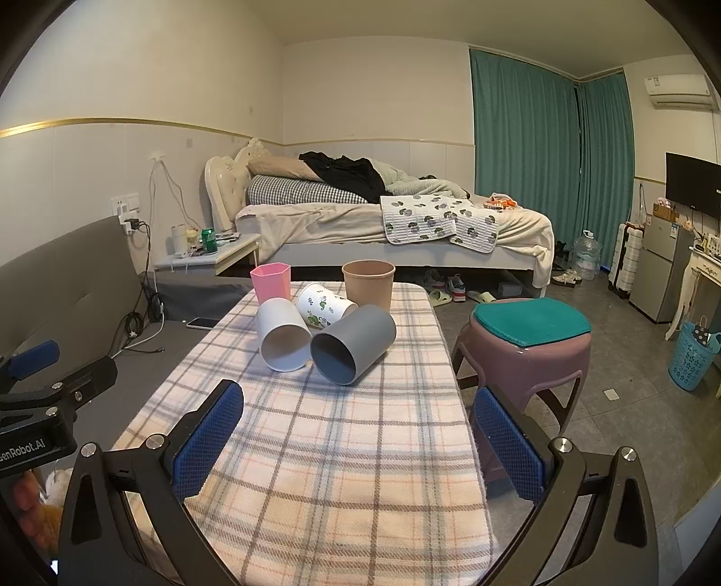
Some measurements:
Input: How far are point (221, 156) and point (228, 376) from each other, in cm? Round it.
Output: 179 centimetres
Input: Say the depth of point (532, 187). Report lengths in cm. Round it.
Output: 264 centimetres
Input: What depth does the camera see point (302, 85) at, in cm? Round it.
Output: 233 centimetres
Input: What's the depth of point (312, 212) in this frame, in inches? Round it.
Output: 60 inches
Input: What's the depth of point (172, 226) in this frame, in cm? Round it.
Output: 117 centimetres
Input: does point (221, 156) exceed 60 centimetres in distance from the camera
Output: yes
